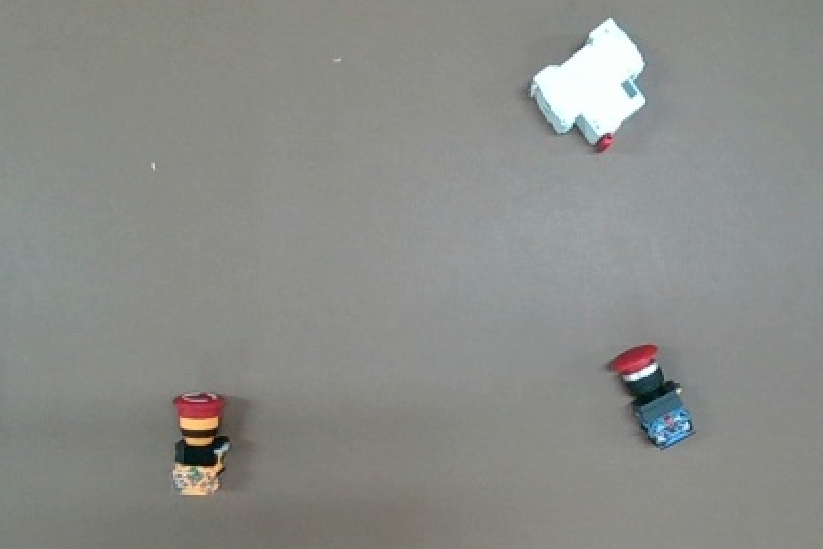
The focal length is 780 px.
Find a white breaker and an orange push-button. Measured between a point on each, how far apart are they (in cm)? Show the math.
White breaker: at (592, 85), depth: about 57.9 cm
Orange push-button: at (200, 445), depth: about 61.0 cm
Gap in the image plane: about 40.5 cm
Depth gap = 61.0 - 57.9 = 3.1 cm
Straight-line distance = sqrt(gap in the image plane^2 + depth gap^2) = sqrt(40.5^2 + 3.1^2) = 40.6 cm
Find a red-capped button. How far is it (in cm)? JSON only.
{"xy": [652, 396], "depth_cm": 62.0}
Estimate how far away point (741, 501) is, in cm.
65.1
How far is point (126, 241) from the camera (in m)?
0.621
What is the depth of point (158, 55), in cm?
60.7
